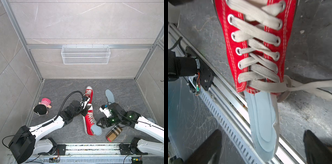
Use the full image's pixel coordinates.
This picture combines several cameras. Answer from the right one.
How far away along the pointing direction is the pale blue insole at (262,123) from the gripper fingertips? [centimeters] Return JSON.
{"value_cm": 3.3}
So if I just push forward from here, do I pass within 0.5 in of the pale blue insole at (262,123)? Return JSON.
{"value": false}
